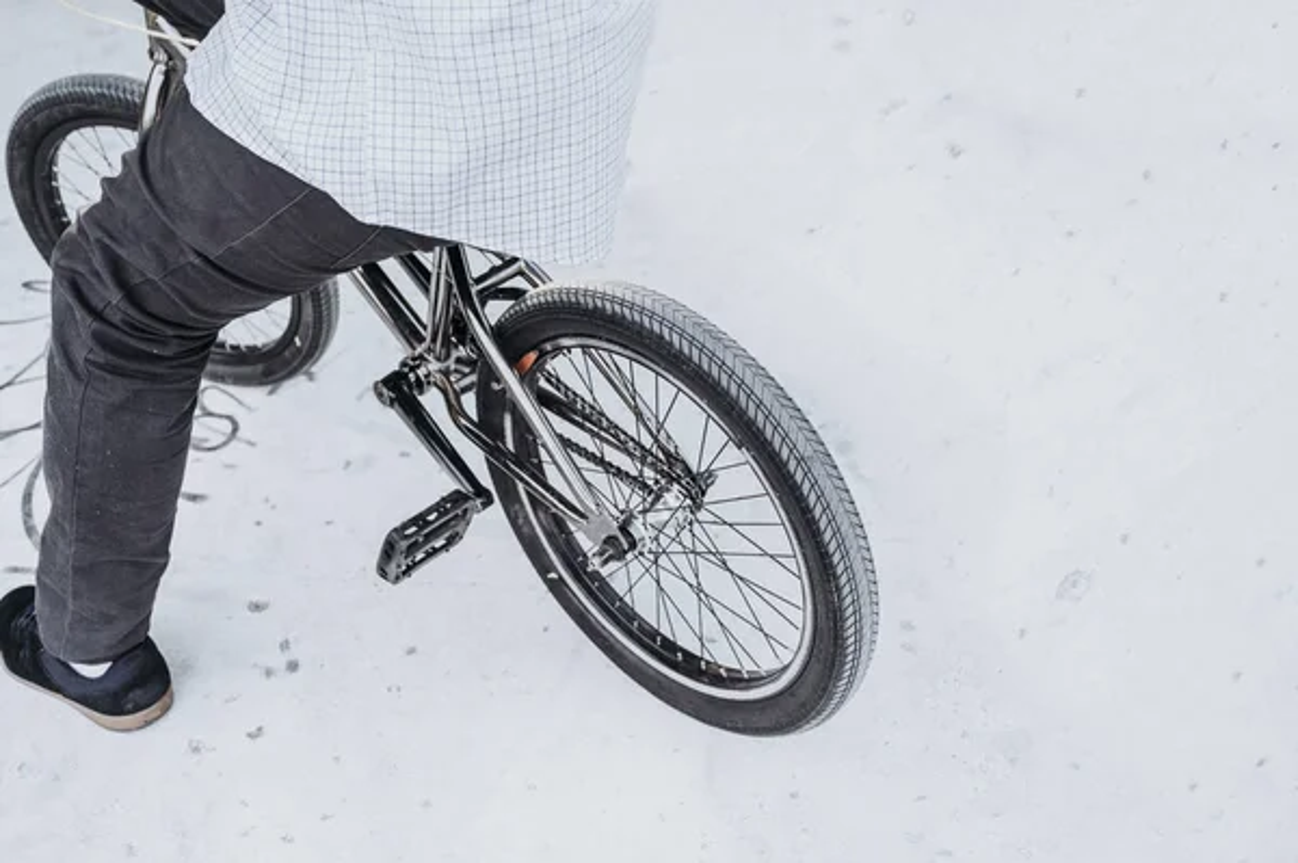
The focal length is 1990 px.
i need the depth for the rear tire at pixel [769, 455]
~1.7 metres.
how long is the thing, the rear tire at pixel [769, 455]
~0.5 metres.
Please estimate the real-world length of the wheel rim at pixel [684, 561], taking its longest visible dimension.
~0.4 metres.
